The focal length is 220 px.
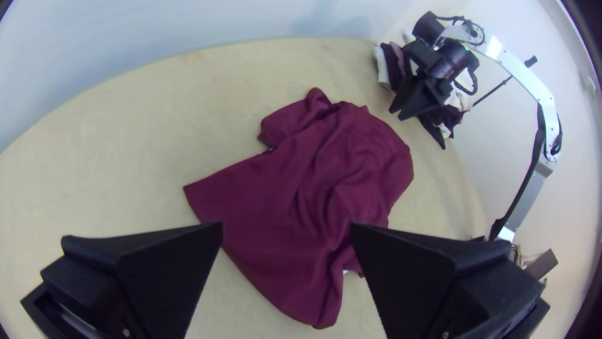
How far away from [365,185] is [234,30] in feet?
1.230

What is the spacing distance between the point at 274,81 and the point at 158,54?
0.215 metres

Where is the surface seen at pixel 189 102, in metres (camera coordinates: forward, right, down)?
(0.262, -0.131, -0.097)

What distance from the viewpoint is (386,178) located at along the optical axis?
0.956 ft

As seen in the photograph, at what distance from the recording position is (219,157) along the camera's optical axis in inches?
9.88

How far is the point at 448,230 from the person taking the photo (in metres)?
0.379

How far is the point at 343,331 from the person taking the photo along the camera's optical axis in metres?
0.220

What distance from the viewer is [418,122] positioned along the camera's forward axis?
0.483 meters

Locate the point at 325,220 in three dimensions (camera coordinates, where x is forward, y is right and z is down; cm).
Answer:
(24.4, 4.6, 5.3)

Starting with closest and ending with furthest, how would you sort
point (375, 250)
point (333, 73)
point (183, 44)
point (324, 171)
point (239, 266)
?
point (375, 250), point (239, 266), point (324, 171), point (183, 44), point (333, 73)

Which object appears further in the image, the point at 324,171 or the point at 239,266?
the point at 324,171

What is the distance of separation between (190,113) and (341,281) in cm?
28.2

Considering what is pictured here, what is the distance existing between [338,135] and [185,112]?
0.692ft

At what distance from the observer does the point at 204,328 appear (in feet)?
0.559

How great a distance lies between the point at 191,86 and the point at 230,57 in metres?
0.096

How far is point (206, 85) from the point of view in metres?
0.283

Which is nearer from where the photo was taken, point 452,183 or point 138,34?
point 138,34

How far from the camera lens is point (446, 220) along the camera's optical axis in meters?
0.385

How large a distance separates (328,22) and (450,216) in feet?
1.986

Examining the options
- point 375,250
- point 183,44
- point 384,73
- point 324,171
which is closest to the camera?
point 375,250

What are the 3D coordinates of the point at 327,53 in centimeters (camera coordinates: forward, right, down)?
(43.7, 9.6, -27.7)

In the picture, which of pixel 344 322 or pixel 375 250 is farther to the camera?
pixel 344 322

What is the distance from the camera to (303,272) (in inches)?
8.48
